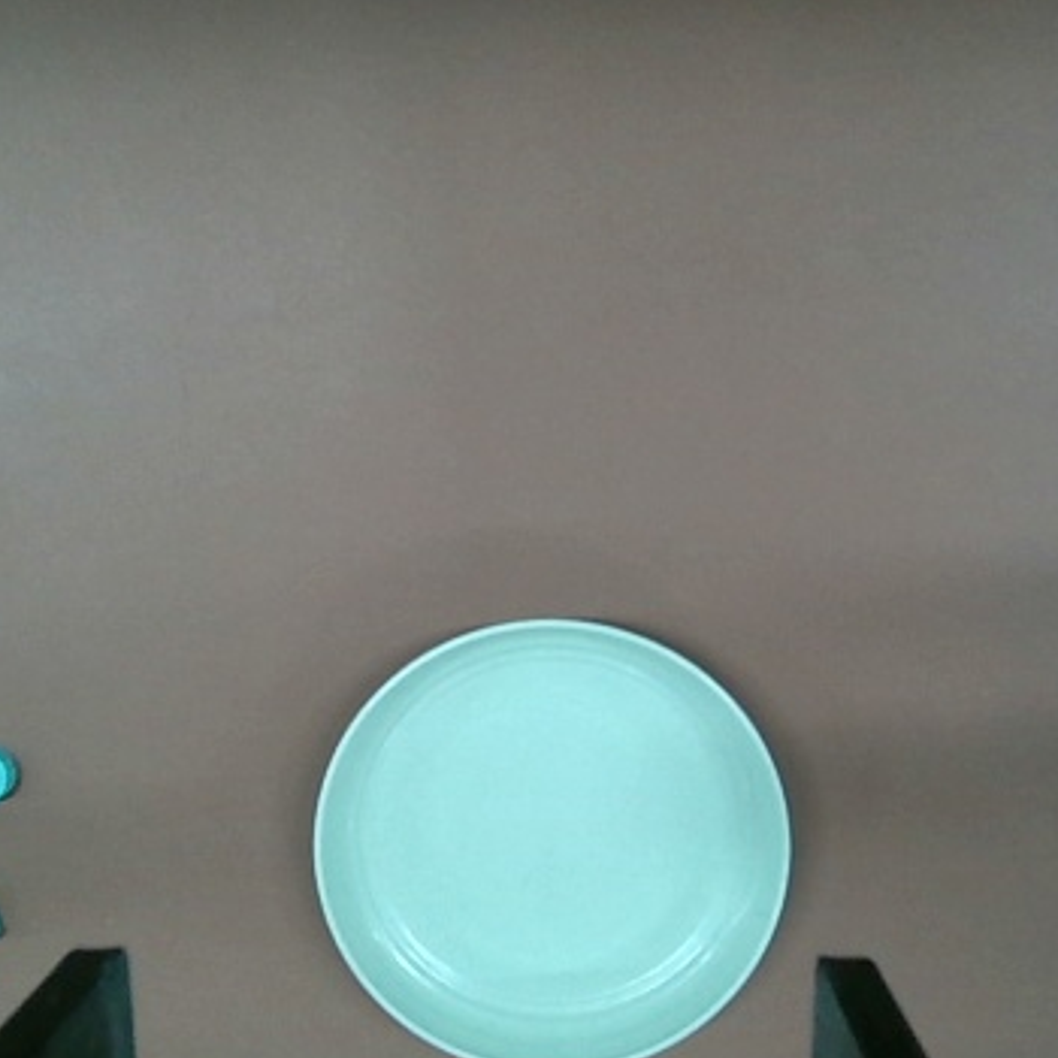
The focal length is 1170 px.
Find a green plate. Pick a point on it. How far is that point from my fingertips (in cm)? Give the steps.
Where the fingertips would meet: at (483, 983), depth ≈ 16.4 cm
Green plate: at (554, 847), depth ≈ 50.9 cm
Forward = object depth - fingertip depth = 50.9 - 16.4 = 34.5 cm
Right of the fingertips ≈ 0.8 cm
Down from the fingertips ≈ 6.6 cm
Distance = sqrt(forward^2 + right^2 + down^2) = sqrt(34.5^2 + 0.8^2 + 6.6^2) = 35.1 cm
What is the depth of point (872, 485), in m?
0.49
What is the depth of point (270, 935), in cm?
52.0
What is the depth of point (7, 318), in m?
0.49
